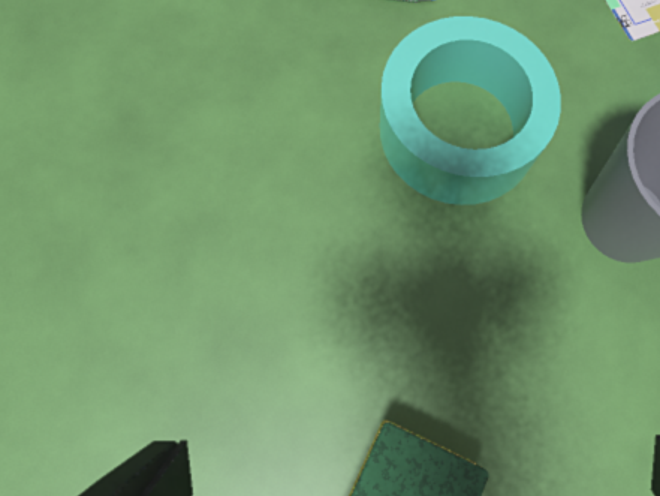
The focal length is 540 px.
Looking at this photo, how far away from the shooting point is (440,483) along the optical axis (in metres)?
0.275

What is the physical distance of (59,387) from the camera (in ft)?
1.108

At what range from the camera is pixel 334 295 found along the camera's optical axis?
1.112 feet

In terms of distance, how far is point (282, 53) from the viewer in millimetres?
387

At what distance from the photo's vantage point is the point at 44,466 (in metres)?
0.327

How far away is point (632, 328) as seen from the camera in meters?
0.319

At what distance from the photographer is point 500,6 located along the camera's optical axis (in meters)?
0.387

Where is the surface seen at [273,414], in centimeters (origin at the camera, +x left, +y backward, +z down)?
(3.0, -32.4, 9.5)

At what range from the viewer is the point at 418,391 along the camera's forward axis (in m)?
0.320

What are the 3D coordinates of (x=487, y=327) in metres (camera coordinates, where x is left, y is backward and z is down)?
(-0.099, -0.326, 0.049)

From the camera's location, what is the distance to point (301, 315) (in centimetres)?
33.8
